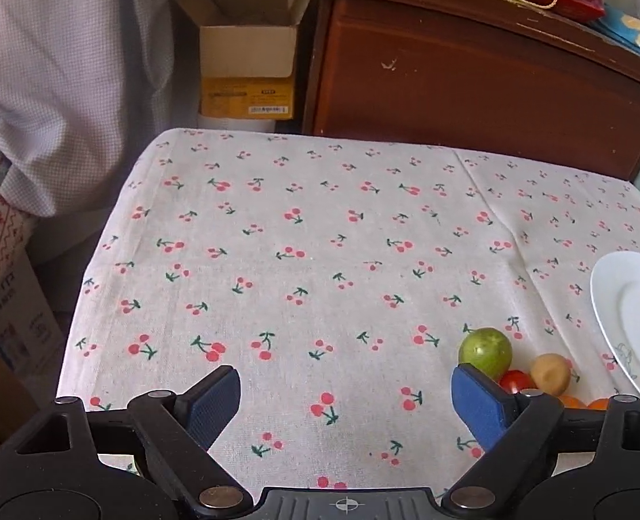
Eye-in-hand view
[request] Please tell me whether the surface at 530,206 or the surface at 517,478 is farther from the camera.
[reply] the surface at 530,206
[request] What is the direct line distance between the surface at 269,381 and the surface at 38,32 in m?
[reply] approx. 0.439 m
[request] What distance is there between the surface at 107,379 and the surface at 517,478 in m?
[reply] approx. 0.189 m
